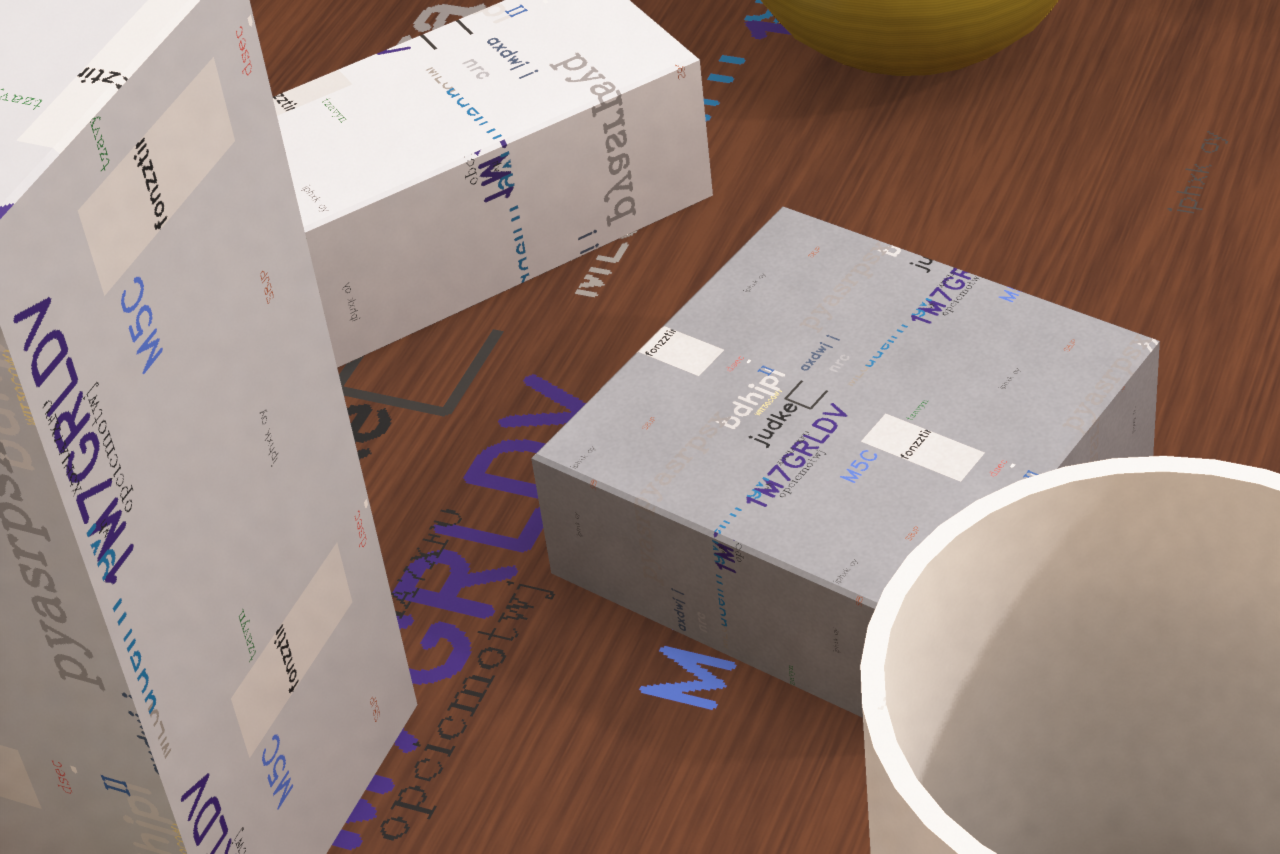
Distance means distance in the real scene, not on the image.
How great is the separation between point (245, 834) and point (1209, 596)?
0.154 m

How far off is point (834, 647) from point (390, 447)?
0.114m

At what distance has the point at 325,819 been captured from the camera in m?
0.429

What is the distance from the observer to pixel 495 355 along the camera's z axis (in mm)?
523

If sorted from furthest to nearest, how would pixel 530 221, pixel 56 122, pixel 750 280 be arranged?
pixel 530 221, pixel 750 280, pixel 56 122

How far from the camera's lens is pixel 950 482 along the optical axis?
439mm

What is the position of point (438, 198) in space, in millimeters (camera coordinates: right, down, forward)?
(-41, -46, 512)

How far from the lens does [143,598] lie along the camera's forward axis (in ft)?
1.178

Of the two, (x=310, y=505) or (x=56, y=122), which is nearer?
(x=56, y=122)

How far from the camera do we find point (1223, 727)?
0.380m

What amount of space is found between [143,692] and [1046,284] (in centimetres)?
23.1

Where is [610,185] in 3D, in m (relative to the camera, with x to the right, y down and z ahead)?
(-0.006, -0.051, 0.535)

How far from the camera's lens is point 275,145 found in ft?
1.205

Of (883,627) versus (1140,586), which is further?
(1140,586)

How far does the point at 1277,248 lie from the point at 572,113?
14.7 cm

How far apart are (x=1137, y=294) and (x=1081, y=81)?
0.244 feet

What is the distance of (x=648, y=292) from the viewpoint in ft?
1.747

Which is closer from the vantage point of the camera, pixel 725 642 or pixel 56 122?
pixel 56 122

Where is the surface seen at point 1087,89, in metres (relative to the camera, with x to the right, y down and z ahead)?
(0.100, -0.075, 0.569)

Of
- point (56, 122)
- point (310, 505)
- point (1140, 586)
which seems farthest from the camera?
point (310, 505)

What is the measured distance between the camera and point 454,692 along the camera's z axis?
0.457 meters

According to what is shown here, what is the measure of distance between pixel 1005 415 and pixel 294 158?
0.159 metres

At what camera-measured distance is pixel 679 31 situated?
1.972 feet
